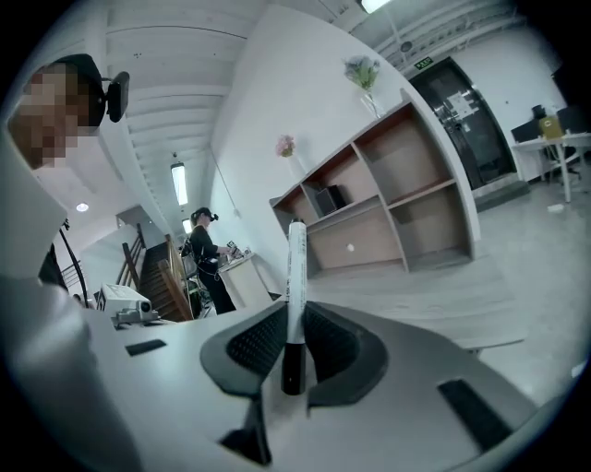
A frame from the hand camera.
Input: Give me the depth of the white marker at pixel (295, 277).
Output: I'd estimate 112 millimetres.
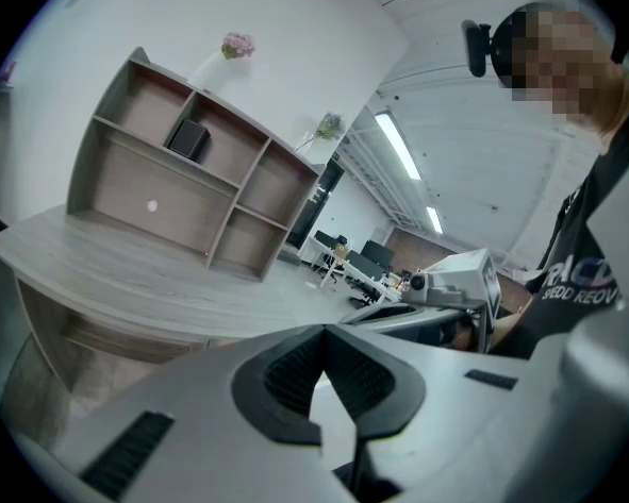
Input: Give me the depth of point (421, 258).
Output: I'd estimate 4294 millimetres.
